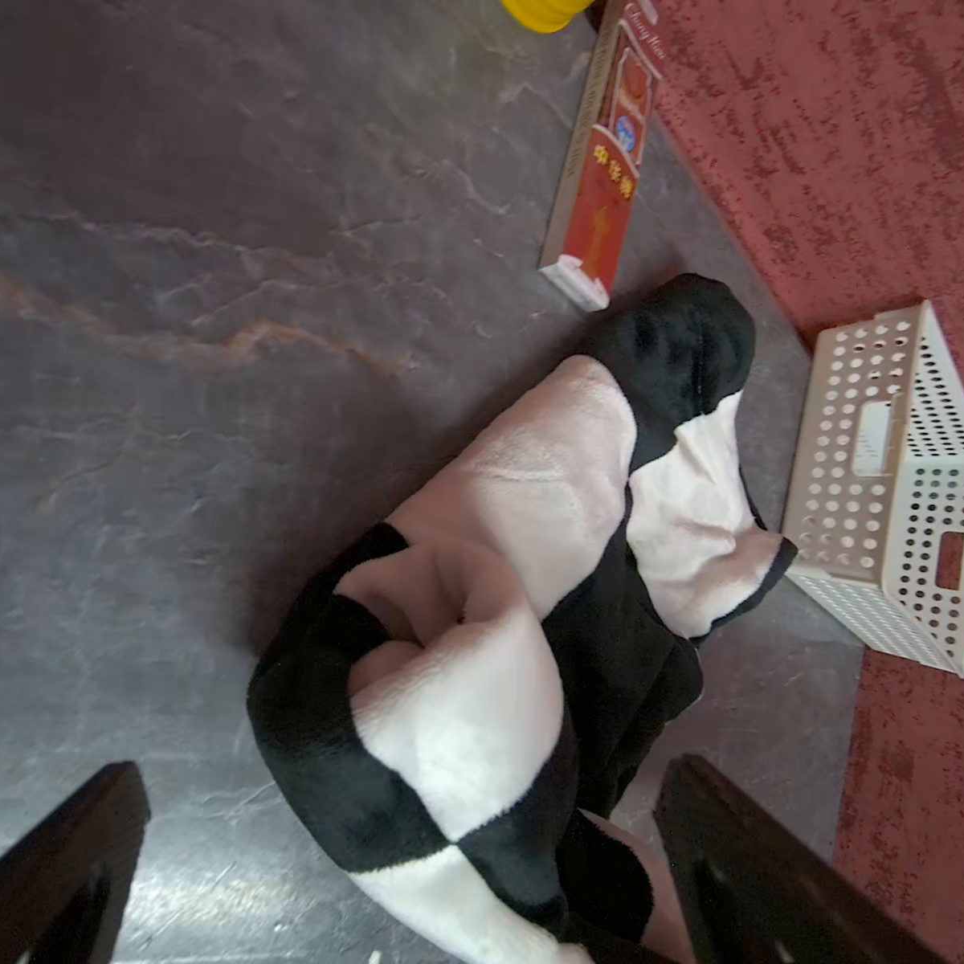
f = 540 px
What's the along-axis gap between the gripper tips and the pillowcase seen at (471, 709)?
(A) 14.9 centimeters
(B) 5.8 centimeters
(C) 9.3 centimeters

B

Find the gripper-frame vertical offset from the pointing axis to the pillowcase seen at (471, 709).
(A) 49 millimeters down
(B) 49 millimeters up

A

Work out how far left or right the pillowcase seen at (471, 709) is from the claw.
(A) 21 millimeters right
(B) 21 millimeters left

A

